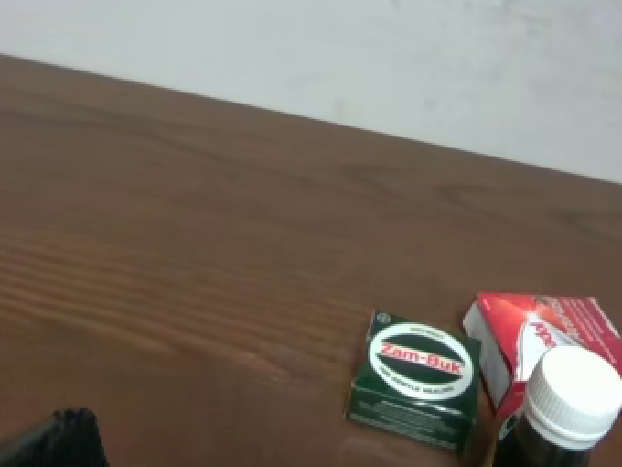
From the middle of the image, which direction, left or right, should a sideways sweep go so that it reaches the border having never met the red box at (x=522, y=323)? Left
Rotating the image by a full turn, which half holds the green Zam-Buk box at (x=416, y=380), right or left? Right
